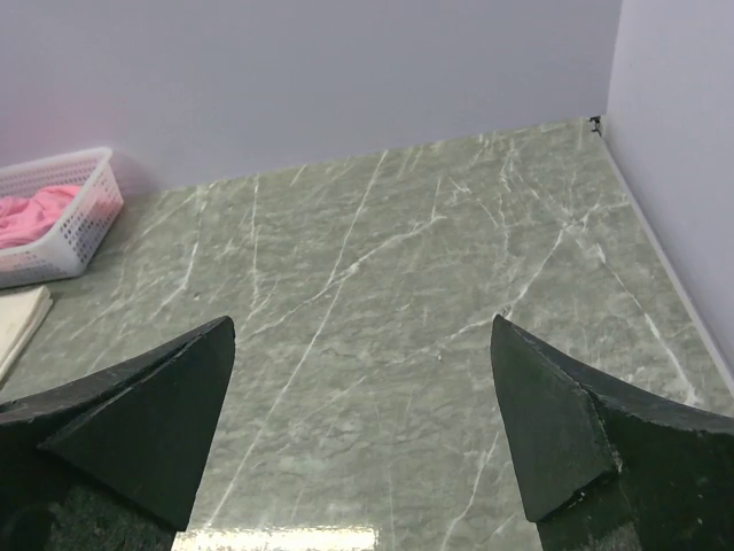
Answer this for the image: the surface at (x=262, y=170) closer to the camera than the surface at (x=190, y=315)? nope
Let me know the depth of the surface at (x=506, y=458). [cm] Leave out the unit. 41.0
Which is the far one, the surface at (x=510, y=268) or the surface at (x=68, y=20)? surface at (x=68, y=20)
